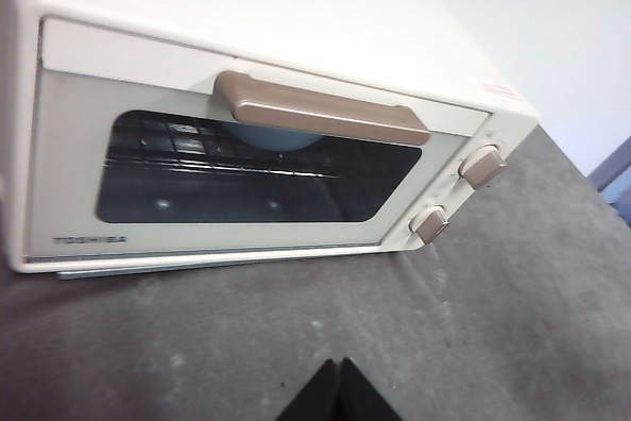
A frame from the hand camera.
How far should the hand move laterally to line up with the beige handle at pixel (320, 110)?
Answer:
Left: 1.1 cm
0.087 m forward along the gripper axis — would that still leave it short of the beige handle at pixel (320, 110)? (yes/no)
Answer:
Yes
